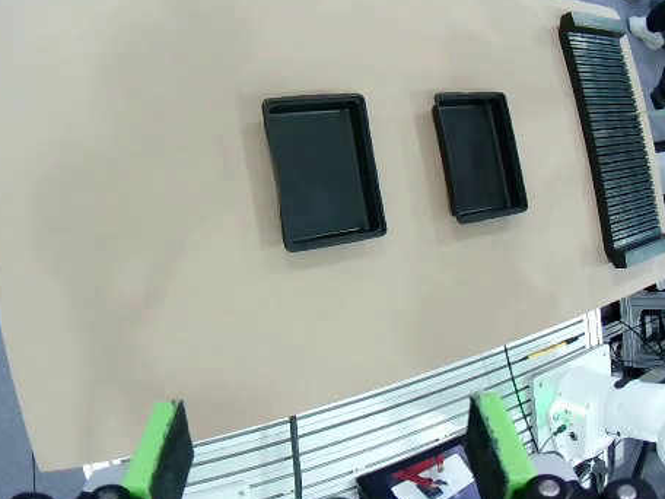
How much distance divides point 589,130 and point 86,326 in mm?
865

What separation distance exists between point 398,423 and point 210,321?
0.414m

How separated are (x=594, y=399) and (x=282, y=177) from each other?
0.740m

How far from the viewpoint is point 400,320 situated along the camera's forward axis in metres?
0.708

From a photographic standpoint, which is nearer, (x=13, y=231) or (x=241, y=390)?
(x=13, y=231)

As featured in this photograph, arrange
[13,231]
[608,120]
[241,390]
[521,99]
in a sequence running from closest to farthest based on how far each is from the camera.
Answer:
[13,231]
[241,390]
[521,99]
[608,120]

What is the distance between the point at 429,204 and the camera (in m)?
0.734

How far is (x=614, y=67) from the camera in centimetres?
89.9

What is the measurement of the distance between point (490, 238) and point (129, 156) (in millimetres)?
527

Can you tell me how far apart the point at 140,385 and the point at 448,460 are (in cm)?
55.5

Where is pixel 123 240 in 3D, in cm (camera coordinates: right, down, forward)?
(-24.1, -1.1, 57.2)

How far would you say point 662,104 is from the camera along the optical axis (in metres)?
2.483

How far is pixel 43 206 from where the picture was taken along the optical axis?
1.757 ft

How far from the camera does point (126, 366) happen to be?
0.567 metres

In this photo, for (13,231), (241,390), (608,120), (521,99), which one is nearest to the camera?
(13,231)

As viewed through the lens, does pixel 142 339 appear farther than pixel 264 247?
No

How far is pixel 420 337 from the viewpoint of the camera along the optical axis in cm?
72.1

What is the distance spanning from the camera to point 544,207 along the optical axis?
0.825 meters

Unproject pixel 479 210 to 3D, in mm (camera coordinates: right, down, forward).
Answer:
(218, -57, 758)

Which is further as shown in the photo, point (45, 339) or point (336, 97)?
point (336, 97)

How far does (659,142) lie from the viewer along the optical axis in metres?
2.350

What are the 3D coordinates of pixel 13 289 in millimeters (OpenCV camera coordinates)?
(-361, 46, 519)

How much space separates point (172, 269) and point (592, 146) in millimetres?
742
